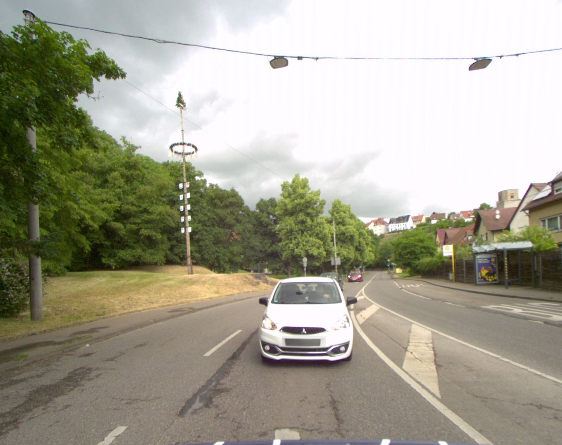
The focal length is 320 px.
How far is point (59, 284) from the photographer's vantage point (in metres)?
19.4

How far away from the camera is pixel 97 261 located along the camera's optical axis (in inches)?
1695

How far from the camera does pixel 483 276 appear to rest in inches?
879

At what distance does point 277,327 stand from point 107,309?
10.7 metres

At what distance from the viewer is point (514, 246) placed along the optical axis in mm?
19524

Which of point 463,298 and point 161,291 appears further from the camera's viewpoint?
point 161,291

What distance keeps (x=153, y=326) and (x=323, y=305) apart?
6.49m

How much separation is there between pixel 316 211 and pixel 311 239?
449 cm

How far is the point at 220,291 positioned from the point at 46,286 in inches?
492

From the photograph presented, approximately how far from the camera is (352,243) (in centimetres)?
6102

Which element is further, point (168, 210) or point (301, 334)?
point (168, 210)

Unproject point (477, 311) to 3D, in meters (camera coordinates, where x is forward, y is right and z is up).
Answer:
(12.18, 7.61, -3.44)

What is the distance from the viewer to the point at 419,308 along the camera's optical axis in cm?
1375

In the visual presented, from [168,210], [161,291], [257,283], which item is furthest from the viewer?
[168,210]

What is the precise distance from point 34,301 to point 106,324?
85.6 inches

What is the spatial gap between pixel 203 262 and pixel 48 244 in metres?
41.3

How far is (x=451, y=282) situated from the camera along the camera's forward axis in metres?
28.6

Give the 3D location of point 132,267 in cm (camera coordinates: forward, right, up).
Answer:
(4035, -1894, -576)

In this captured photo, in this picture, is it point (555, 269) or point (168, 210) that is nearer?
point (555, 269)

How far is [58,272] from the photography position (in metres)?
21.9

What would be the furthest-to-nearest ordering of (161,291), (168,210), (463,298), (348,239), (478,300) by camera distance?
1. (348,239)
2. (168,210)
3. (161,291)
4. (463,298)
5. (478,300)

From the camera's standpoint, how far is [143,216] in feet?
125

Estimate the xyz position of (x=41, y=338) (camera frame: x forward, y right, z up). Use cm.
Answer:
(839, -661, -316)
